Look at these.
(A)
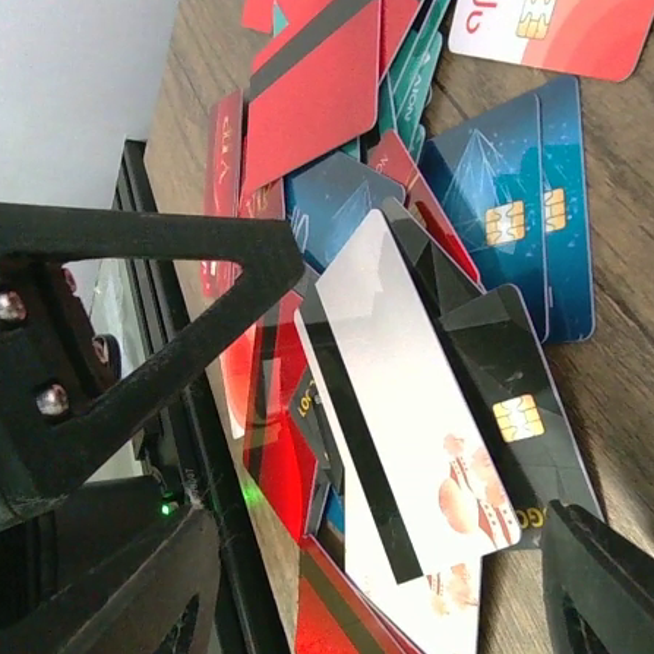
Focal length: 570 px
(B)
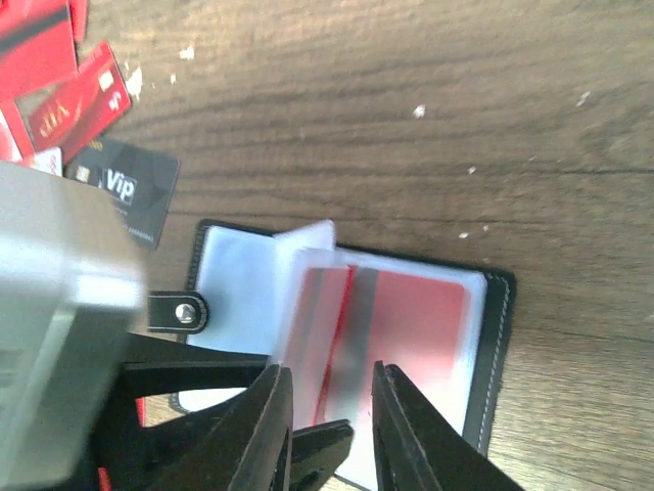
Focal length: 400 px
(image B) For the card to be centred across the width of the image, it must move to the right.
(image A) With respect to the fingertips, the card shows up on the right side of the frame.
